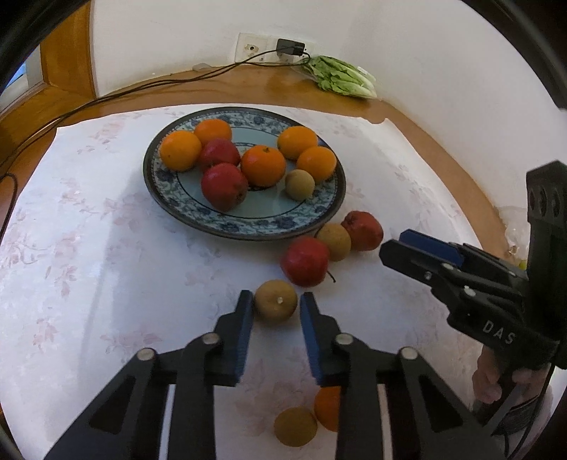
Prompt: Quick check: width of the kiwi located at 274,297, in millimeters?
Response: 23 millimeters

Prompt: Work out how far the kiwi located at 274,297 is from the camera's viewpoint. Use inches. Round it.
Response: 4 inches

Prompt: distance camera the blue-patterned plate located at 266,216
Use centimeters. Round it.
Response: 16 centimeters

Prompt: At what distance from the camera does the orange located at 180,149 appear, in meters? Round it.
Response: 0.14 meters

